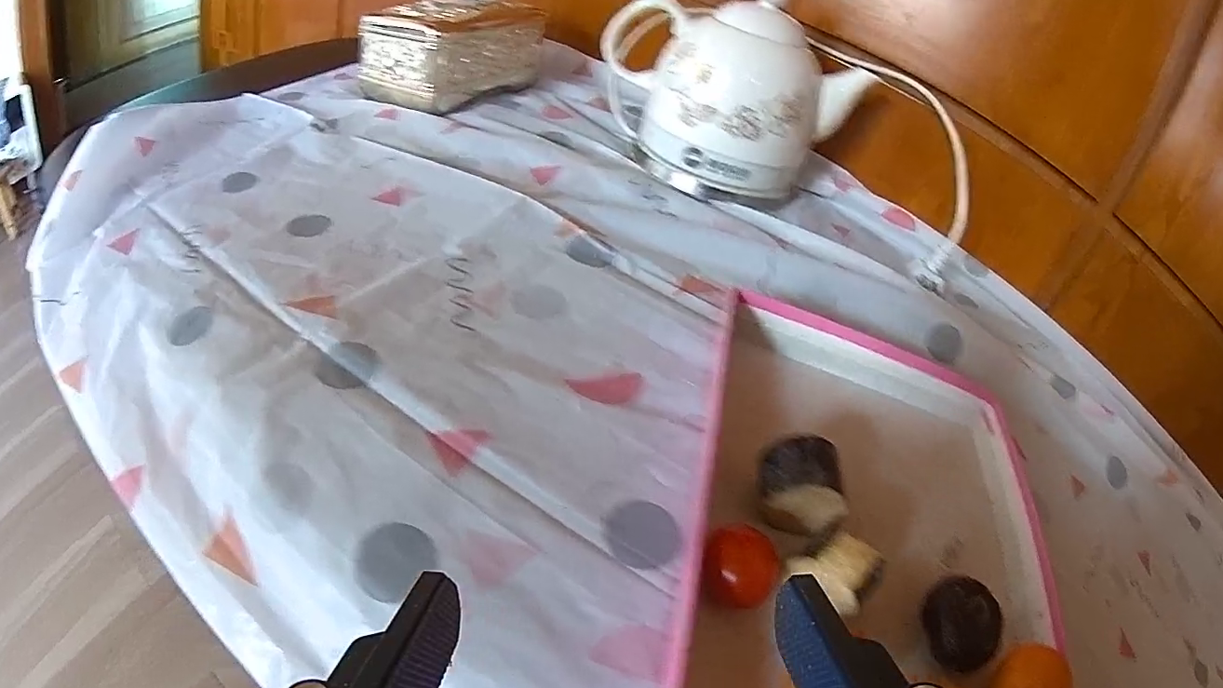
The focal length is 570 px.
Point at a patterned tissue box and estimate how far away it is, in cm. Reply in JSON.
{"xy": [453, 51], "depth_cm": 42.1}
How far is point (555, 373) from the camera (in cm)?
26.5
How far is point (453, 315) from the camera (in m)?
0.276
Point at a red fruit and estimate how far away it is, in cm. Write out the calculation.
Position in the image: (740, 565)
Edge pixels: (737, 610), (746, 525)
Span in pixels = sqrt((746 - 737)^2 + (610 - 525)^2) = 85 px
Physical span ≈ 3.0 cm
Depth = focal length * physical span / span in pixels = 570 * 3.0 / 85 = 20.1 cm
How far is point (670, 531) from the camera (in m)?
0.221
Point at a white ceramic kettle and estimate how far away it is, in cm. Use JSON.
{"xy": [731, 88], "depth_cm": 37.5}
